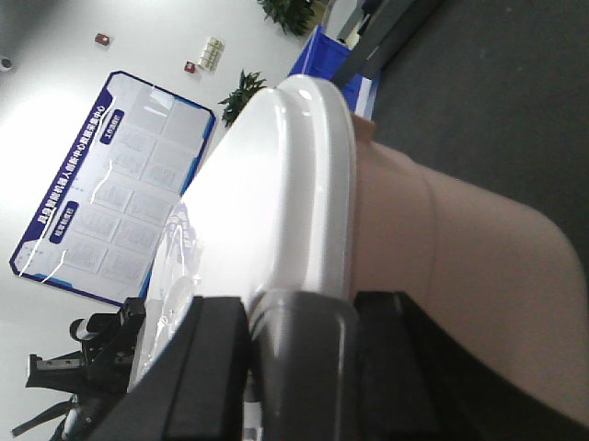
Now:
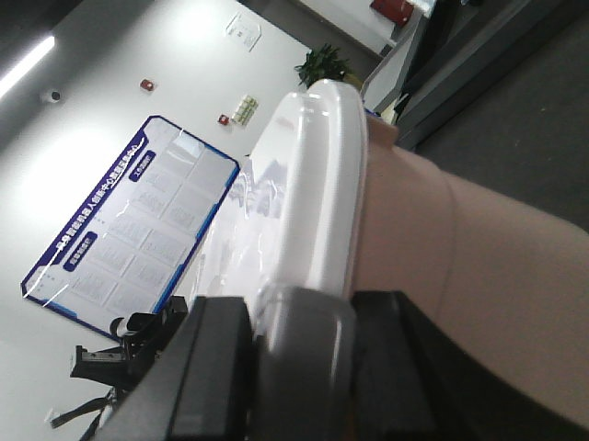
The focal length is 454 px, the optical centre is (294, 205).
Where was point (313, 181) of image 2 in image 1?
moved
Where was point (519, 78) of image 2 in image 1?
out of view
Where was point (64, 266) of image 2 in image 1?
[50, 239]
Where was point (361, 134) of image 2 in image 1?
moved
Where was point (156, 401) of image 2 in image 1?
on the gripper
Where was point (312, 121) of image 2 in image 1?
moved
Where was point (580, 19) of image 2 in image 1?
out of view
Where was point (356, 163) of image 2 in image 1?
moved
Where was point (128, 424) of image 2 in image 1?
on the gripper
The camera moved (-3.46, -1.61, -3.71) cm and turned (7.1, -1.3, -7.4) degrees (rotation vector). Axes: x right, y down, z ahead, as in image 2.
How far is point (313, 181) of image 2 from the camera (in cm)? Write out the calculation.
Match in image 1: it moved, so can't triangulate
Estimated depth ≈ 11.7 cm
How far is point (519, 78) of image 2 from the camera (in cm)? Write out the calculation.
Match in image 1: out of view, so can't triangulate
Estimated depth ≈ 73.9 cm
